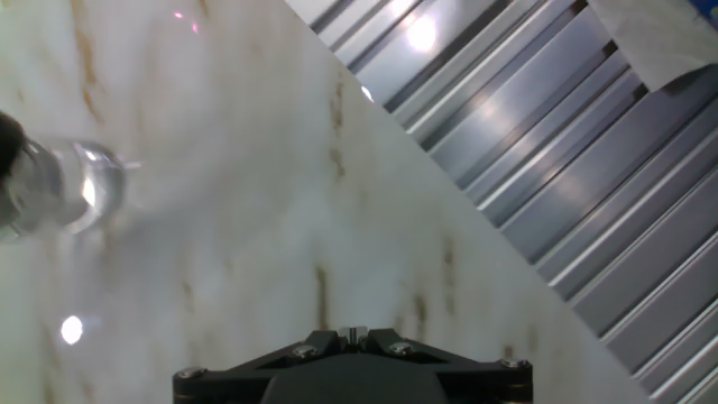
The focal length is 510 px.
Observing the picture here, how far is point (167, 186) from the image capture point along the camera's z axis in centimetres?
36.8

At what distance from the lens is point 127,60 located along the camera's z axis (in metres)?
0.364

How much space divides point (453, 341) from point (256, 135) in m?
0.211

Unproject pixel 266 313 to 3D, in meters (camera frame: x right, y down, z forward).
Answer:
(-0.071, 0.086, 0.373)

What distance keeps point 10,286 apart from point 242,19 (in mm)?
254

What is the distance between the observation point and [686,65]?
37.2 cm

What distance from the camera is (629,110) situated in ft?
1.256

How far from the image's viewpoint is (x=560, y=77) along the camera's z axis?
1.248 ft

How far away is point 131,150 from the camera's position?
1.202ft

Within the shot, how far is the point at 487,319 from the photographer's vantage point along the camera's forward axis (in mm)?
380

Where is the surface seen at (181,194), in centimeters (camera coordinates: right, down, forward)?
(-13.2, -0.2, 36.8)

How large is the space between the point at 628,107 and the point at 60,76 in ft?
1.365

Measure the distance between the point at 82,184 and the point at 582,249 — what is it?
349mm

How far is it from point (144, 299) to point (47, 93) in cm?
16.2

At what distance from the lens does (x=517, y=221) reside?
1.253 feet

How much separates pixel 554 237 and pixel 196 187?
0.880ft

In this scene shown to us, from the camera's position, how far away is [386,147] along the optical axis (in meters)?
0.373

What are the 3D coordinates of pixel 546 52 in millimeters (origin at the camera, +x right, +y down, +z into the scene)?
(138, -108, 380)
